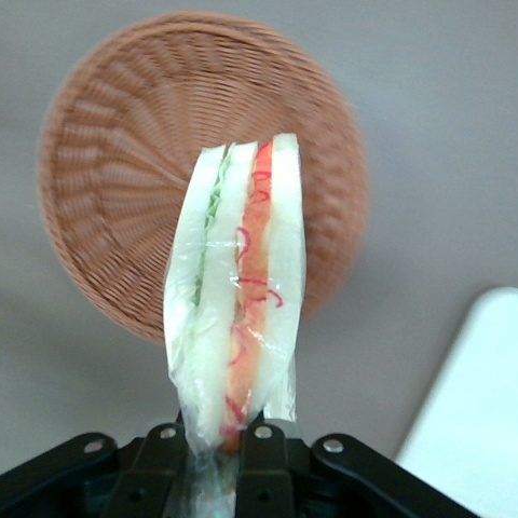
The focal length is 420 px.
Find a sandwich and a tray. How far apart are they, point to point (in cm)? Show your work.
Sandwich: at (235, 291), depth ≈ 14.5 cm
Tray: at (515, 421), depth ≈ 44.7 cm
Offset in the image plane ≈ 32.5 cm
Depth offset = 44.7 − 14.5 = 30.2 cm
Total distance = √(offset in the image plane² + depth offset²) = √(32.5² + 30.2²) = 44.4 cm
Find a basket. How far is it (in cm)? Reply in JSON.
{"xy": [118, 162], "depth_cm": 40.8}
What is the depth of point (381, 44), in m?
0.371
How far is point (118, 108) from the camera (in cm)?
38.7
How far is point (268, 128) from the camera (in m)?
0.384
